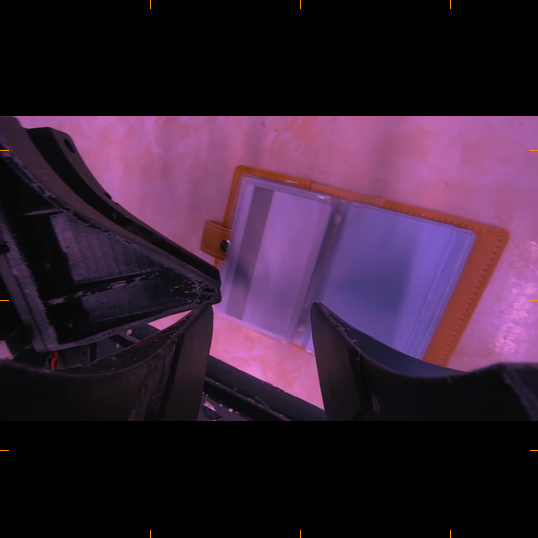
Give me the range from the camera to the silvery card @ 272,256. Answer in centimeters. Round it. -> 17
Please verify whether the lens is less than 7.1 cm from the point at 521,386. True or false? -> True
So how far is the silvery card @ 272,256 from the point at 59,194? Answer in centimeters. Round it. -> 11
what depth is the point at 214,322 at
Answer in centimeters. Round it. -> 22
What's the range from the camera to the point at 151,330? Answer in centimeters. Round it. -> 26
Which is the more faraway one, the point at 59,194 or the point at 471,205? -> point at 471,205
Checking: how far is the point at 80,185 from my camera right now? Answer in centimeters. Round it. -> 14
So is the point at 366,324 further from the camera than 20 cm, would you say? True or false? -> False
